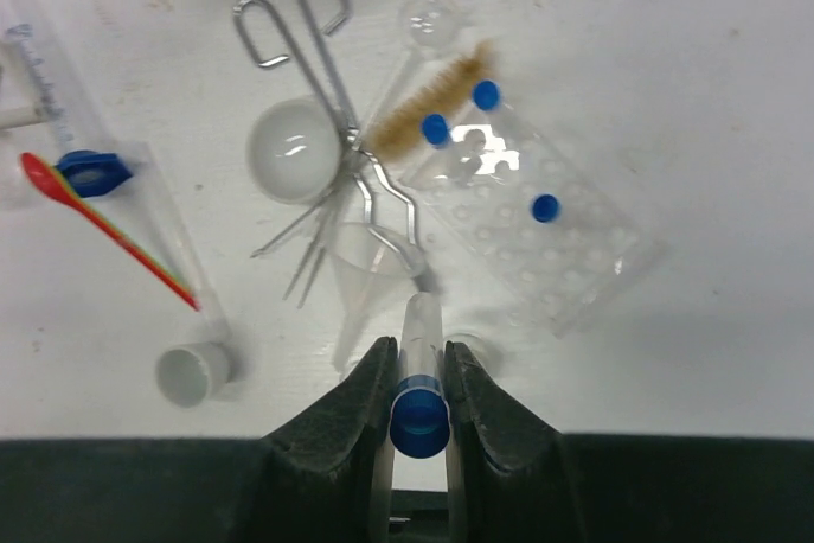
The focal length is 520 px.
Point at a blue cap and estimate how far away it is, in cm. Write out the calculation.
Position in the image: (421, 427)
Edges: (420, 389), (420, 458)
Apparent span = 458 - 389 = 69 px
Physical span ~ 1.4 cm
Distance from the camera = focal length * physical span / apparent span = 520 * 1.4 / 69 = 10.6 cm
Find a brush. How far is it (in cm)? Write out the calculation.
Position in the image: (442, 97)
Edges: (373, 153), (491, 60)
Apparent span = sqrt((491 - 373)**2 + (153 - 60)**2) = 150 px
Physical span ~ 9.3 cm
Distance from the camera = focal length * physical span / apparent span = 520 * 9.3 / 150 = 32.2 cm
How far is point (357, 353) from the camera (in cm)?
35.8
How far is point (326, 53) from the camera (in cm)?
33.5
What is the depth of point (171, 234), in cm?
37.6
